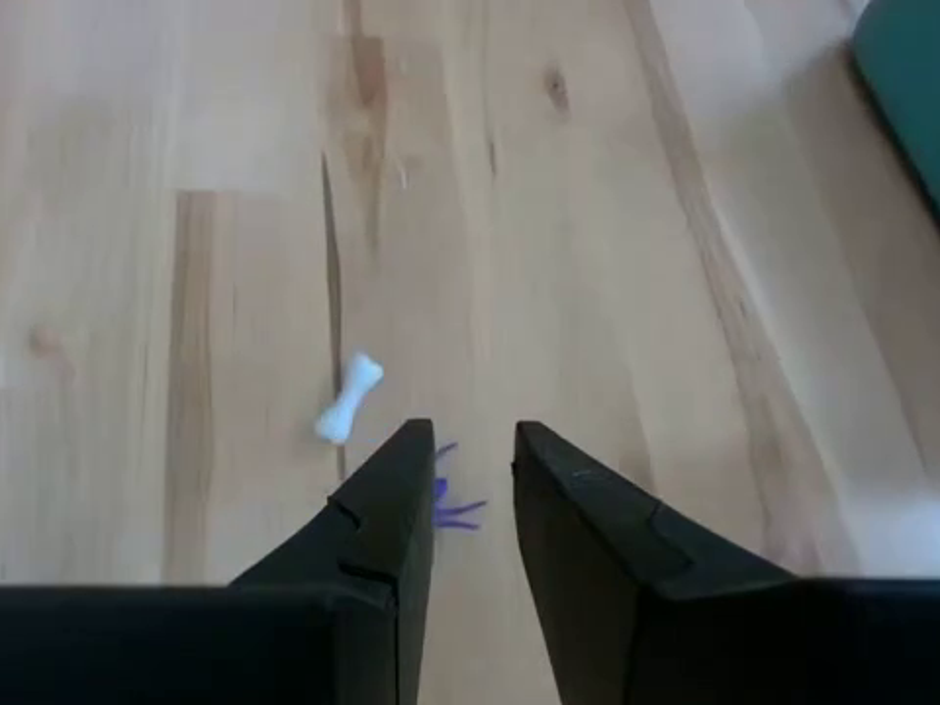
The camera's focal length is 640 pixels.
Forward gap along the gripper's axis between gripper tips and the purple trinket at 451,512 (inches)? Counting only the direction the gripper points, the purple trinket at 451,512 is ahead of the jaw tips by 1.8 inches.
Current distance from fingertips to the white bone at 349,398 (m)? From the end effector fingertips to the white bone at 349,398 it is 0.069 metres.
